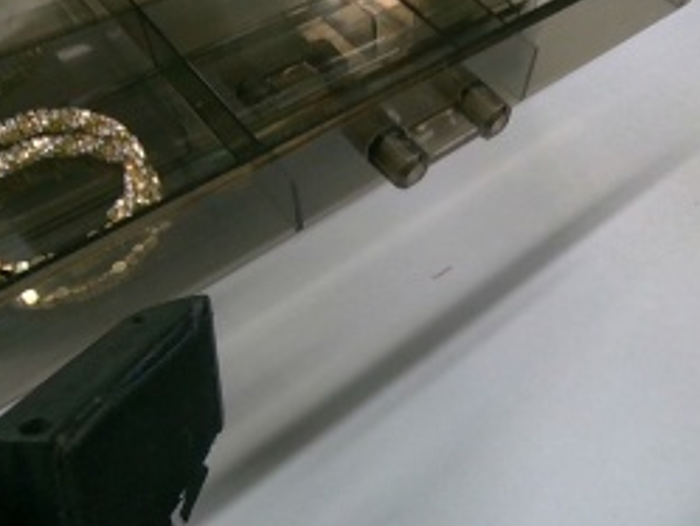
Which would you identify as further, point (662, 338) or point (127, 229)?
point (662, 338)

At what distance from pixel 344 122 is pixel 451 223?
113mm

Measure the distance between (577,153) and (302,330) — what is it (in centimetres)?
13.5

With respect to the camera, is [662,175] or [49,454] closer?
[49,454]

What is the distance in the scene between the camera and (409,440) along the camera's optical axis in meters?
0.18

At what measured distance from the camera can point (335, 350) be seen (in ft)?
0.66

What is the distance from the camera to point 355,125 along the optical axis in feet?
0.41

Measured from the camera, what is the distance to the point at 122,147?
145 mm

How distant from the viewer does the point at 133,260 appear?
0.11 meters

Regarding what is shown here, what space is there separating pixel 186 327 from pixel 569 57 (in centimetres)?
13.0

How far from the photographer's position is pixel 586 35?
6.23 inches

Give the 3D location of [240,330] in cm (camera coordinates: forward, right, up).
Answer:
(20.7, -3.5, -2.2)

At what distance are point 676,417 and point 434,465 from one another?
0.08 m

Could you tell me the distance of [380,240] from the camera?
224 mm

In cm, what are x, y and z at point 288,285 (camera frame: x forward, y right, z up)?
(21.5, -2.0, -0.8)

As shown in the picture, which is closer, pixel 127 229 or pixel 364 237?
pixel 127 229

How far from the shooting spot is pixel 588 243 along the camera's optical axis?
0.22 metres
